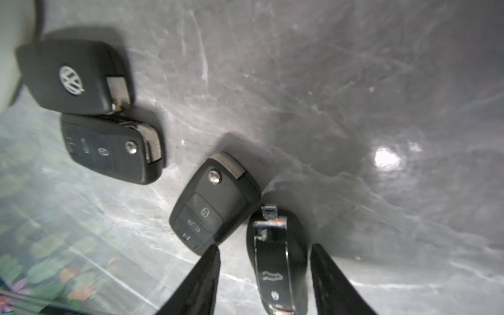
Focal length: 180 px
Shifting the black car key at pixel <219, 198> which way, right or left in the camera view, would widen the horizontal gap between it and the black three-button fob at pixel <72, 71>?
right

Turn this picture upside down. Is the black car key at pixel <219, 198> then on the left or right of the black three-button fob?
left

